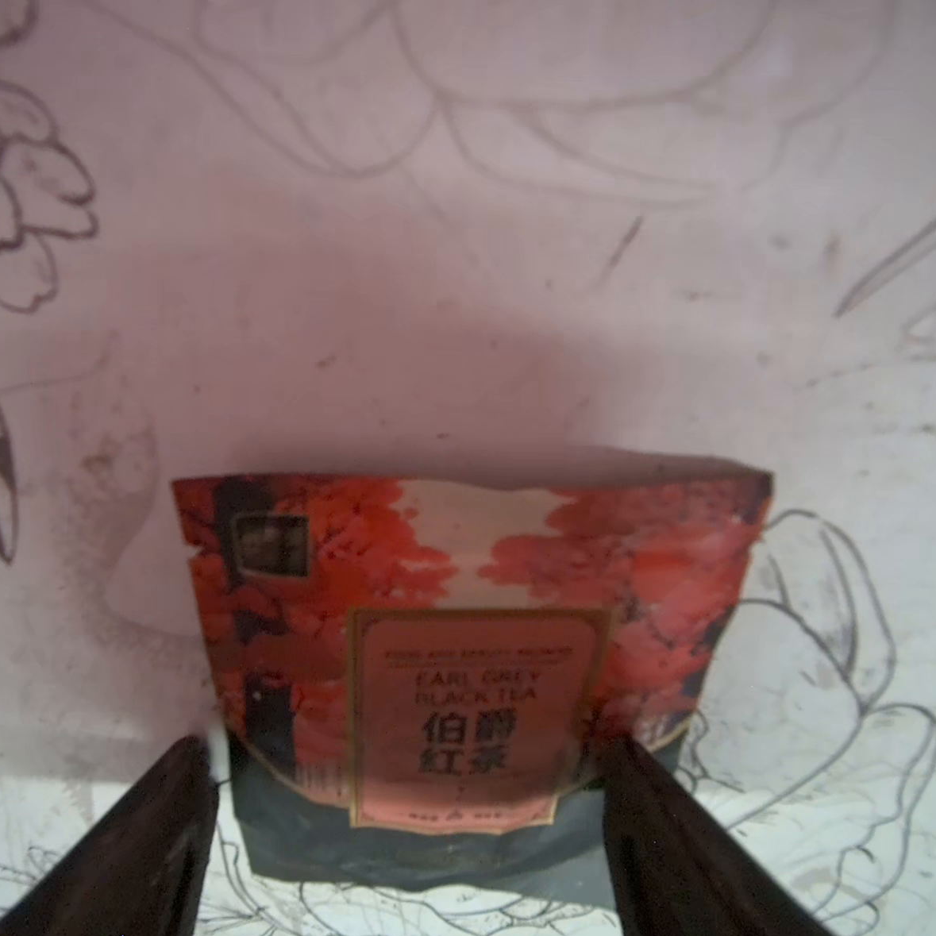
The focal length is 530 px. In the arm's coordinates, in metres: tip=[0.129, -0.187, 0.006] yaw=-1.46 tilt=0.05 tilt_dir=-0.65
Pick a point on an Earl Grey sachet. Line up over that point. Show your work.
Earl Grey sachet: pixel (468, 661)
Spot straight below the gripper: (412, 768)
Offset right in the picture ≈ 0.008 m
Offset up in the picture ≈ 0.028 m
Picture right, in the arm's axes = (cos(yaw), sin(yaw)) = (cos(-1.46), sin(-1.46)) = (0.111, -0.994)
Picture up, in the arm's axes = (-sin(yaw), cos(yaw)) = (0.994, 0.111)
Move = offset right * picture right + offset up * picture up = 0.008 * (0.111, -0.994) + 0.028 * (0.994, 0.111) = (0.029, -0.005) m
Goal = tip + move = (0.129, -0.187) + (0.029, -0.005) = (0.158, -0.192) m
Distance to move = sqrt(0.029^2 + (-0.005)^2) = 0.029 m
Lined up already (within 0.02 m)? 0.029 >= 0.02, so no
